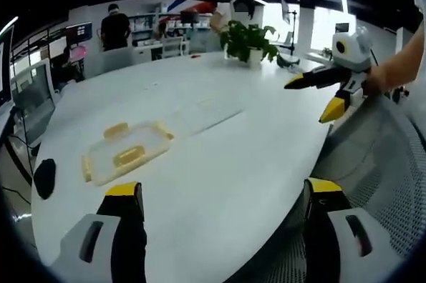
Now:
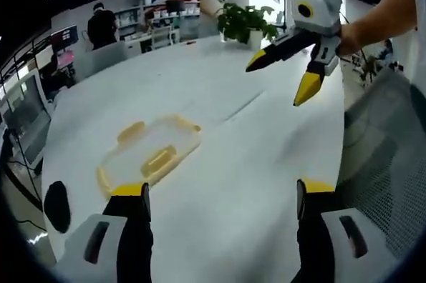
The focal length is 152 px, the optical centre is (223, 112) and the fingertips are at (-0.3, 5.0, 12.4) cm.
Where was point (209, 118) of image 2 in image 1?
[186, 129]
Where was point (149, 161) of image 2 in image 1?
[119, 155]
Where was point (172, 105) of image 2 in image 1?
[157, 113]
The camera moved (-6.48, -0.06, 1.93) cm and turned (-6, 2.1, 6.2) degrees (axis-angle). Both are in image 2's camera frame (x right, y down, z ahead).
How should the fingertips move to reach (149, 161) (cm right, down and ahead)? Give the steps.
Match in image 1: (119, 155)
Lens distortion: too large to triangulate
Depth by eye: about 17.5 cm
Right of the camera: about -9.7 cm
Down from the camera: about 6.5 cm
From the fingertips = (right, down, depth) - fingertips = (-9.7, 6.5, 17.5) - (-0.3, 5.0, 12.4) = (-9.4, 1.5, 5.1) cm
If I closed now, would that point be between the fingertips? no
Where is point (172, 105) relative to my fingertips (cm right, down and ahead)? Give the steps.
Match in image 1: (157, 113)
Lens distortion: too large to triangulate
Depth by eye: about 35.0 cm
Right of the camera: about -12.3 cm
Down from the camera: about -1.8 cm
From the fingertips = (right, down, depth) - fingertips = (-12.3, -1.8, 35.0) - (-0.3, 5.0, 12.4) = (-12.0, -6.8, 22.6) cm
If I closed now, would that point be between the fingertips? no
